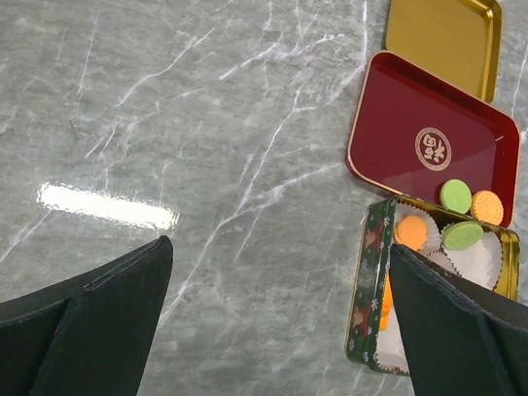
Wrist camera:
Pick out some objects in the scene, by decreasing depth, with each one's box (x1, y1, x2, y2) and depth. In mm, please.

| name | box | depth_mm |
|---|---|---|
| orange round cookie | [471, 190, 504, 225] | 468 |
| red tray | [346, 52, 520, 227] | 464 |
| green round cookie | [440, 179, 473, 214] | 457 |
| white paper cup liner | [443, 233, 503, 290] | 452 |
| green round cookie | [442, 221, 484, 250] | 425 |
| orange round cookie | [394, 215, 428, 251] | 414 |
| white paper cup liner | [394, 202, 440, 256] | 412 |
| gold tray | [345, 196, 520, 376] | 363 |

